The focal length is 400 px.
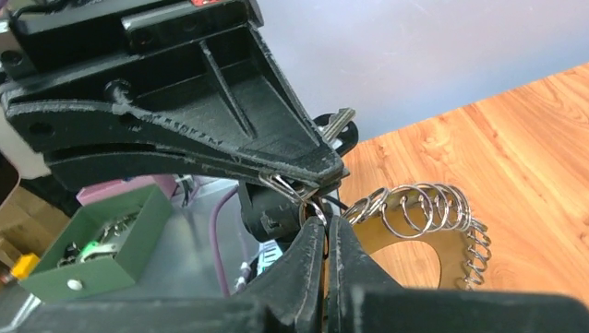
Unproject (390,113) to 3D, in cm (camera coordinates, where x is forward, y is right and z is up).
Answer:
(73.4, 18.1, 9.8)

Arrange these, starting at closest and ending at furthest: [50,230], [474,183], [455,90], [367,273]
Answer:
[367,273]
[474,183]
[455,90]
[50,230]

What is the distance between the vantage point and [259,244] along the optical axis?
600mm

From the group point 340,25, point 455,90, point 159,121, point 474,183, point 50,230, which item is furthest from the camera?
point 50,230

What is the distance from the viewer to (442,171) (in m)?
0.567

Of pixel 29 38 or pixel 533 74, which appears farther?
pixel 533 74

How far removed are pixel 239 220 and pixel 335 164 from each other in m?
0.543

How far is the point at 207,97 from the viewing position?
0.171 metres

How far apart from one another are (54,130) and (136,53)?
4.2 cm

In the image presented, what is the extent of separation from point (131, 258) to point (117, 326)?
670 millimetres

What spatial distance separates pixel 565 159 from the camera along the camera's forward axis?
0.486 meters

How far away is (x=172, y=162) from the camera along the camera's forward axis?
0.171 m

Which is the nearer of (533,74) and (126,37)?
(126,37)

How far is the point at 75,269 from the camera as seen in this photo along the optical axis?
628 mm

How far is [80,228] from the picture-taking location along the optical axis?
0.789m

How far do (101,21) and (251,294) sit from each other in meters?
0.133

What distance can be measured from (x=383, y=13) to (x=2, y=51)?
595 mm

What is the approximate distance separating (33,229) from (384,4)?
8.583 ft

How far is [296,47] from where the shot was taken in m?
0.678

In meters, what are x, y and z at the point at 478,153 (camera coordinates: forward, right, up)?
(0.564, 0.273, 0.019)

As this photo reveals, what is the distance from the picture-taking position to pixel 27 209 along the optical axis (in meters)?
2.454

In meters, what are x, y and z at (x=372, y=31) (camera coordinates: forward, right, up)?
(0.661, 0.132, 0.225)

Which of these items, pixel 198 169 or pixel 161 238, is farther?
pixel 161 238
